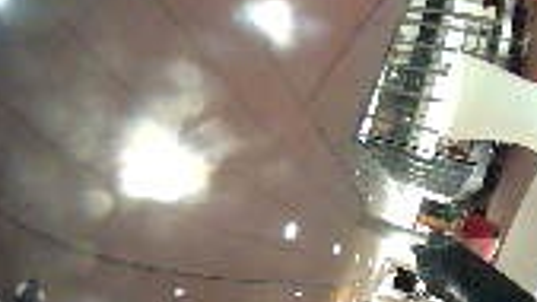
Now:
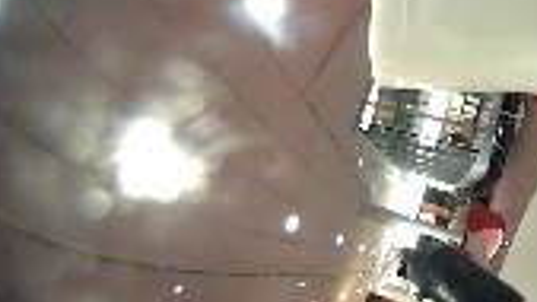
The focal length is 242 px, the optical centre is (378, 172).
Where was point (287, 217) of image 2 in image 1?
[286, 225]
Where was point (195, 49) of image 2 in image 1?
[199, 52]
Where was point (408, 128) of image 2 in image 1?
[407, 141]
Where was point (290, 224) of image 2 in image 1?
[289, 231]
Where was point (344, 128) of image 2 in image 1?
[344, 140]
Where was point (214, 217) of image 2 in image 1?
[216, 222]
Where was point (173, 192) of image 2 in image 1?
[174, 194]
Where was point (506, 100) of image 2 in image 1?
hidden
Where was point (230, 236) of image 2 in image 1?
[230, 242]
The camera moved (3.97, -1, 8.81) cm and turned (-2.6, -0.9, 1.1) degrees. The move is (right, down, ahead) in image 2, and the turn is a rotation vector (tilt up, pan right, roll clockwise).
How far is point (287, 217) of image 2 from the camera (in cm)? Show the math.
Same point in image 1: (286, 225)
Lens distortion: small
Corrected for the turn = (286, 225) rotated by (2.6, 0.9, -1.1) degrees = (292, 215)
Parallax in x = 292 - 287 = 5 px, too small to triangulate
Depth by eye ~ 338.0 cm
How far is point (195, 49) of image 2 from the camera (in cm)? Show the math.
Same point in image 1: (199, 52)
Lens distortion: too large to triangulate
Depth by eye ~ 162.2 cm
